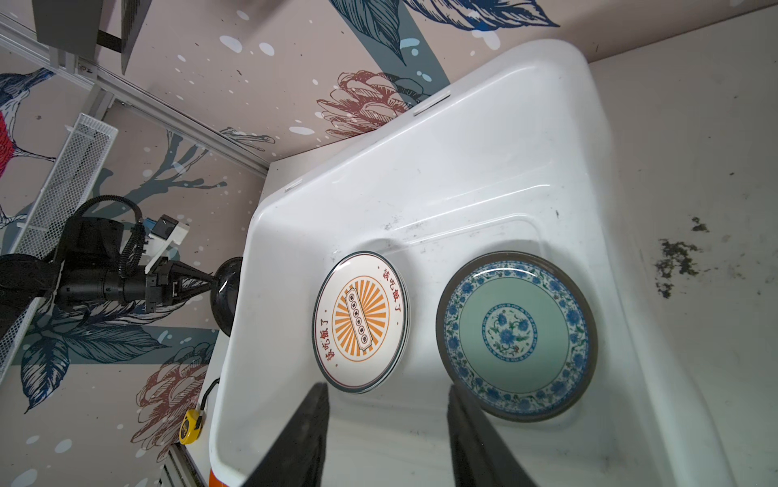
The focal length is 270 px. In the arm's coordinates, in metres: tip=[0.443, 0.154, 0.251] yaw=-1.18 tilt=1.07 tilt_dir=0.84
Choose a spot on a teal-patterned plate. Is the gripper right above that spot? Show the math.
Teal-patterned plate: pixel (517, 332)
Going straight down, the gripper lands at: (535, 383)
Gap right in the picture ≈ -0.008 m
Gap up in the picture ≈ 0.043 m
Picture right, in the arm's axes = (cos(yaw), sin(yaw)) = (cos(-1.18), sin(-1.18)) = (0.381, -0.925)
Picture up, in the arm's axes = (-sin(yaw), cos(yaw)) = (0.925, 0.381)
Move = gap right × picture right + gap up × picture up = -0.008 × (0.381, -0.925) + 0.043 × (0.925, 0.381) = (0.037, 0.024) m
New position = tip + move = (0.443, 0.154) + (0.037, 0.024) = (0.480, 0.178) m
Length of the move = √(0.037² + 0.024²) = 0.044 m
Lined up (within 0.02 m)? 0.044 ≥ 0.02, so no
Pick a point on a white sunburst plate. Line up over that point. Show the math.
White sunburst plate: pixel (360, 315)
Going straight down, the gripper lands at: (535, 383)
Gap right in the picture ≈ -0.212 m
Gap up in the picture ≈ 0.082 m
Picture right, in the arm's axes = (cos(yaw), sin(yaw)) = (cos(-1.18), sin(-1.18)) = (0.381, -0.925)
Picture up, in the arm's axes = (-sin(yaw), cos(yaw)) = (0.925, 0.381)
Move = gap right × picture right + gap up × picture up = -0.212 × (0.381, -0.925) + 0.082 × (0.925, 0.381) = (-0.005, 0.227) m
New position = tip + move = (0.443, 0.154) + (-0.005, 0.227) = (0.438, 0.381) m
Length of the move = √((-0.005)² + 0.227²) = 0.227 m
Lined up to begin with (within 0.02 m)? 0.227 ≥ 0.02, so no
